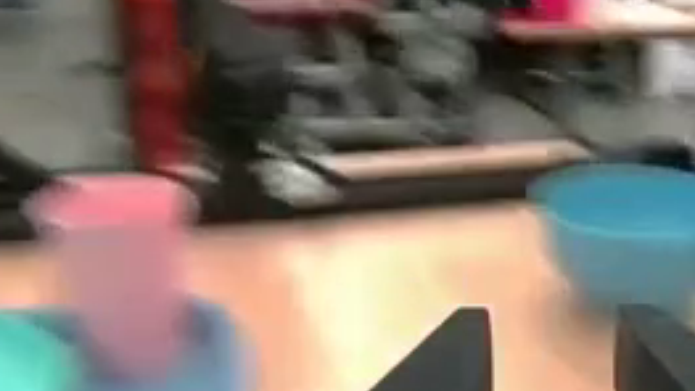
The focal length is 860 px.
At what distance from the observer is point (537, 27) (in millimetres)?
2166

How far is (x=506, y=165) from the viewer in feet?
2.72

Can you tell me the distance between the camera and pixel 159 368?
54.1 cm

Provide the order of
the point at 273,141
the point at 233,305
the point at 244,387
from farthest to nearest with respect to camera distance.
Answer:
the point at 273,141, the point at 233,305, the point at 244,387

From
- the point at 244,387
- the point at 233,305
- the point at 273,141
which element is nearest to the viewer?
the point at 244,387

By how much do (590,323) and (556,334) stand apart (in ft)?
0.09

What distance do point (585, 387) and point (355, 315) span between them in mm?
171

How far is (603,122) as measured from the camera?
354.4 centimetres

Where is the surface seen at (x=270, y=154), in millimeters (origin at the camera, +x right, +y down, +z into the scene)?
(-65, -36, 779)

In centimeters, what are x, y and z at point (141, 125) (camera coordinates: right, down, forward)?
(-60.2, -20.9, 265.8)

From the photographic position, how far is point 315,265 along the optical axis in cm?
67.0

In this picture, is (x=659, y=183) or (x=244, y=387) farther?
(x=659, y=183)

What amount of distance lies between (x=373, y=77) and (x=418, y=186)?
156.4 centimetres

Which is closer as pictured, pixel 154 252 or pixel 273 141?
pixel 154 252

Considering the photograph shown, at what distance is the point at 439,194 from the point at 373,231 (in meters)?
0.09

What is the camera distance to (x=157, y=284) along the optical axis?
20.65 inches

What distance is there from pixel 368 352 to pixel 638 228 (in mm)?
231

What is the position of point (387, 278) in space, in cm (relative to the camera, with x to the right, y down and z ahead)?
(3.2, 6.2, 64.2)

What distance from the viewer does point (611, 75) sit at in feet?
11.67

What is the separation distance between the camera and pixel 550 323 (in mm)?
561

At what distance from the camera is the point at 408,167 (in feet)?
2.79
